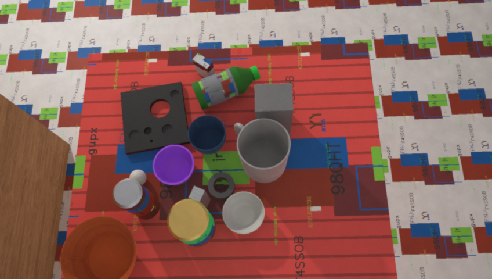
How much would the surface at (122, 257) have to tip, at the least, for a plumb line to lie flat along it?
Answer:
90 degrees.
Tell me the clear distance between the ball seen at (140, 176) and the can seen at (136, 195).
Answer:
1.7 cm.
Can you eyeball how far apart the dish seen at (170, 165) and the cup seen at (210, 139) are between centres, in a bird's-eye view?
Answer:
9.0 cm.
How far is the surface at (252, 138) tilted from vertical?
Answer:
2 degrees.
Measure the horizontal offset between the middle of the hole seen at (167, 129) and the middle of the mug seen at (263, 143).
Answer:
21.7 cm.
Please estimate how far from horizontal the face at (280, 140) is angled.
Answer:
88 degrees.
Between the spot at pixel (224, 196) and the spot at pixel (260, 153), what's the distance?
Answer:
11.7 cm.
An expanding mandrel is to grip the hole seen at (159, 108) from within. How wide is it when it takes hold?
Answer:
4.5 cm.
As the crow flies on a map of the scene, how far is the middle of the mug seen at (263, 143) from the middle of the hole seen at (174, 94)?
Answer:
24.8 cm.
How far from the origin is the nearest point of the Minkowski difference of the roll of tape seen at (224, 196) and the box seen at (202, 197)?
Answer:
0.7 cm.
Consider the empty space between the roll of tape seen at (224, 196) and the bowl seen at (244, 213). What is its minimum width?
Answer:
0.8 cm.
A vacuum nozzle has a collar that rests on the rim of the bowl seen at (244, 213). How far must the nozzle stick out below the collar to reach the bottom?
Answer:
3.2 cm.
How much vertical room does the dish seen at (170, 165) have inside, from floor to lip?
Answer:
3.3 cm.
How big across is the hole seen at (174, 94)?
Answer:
2.0 cm.
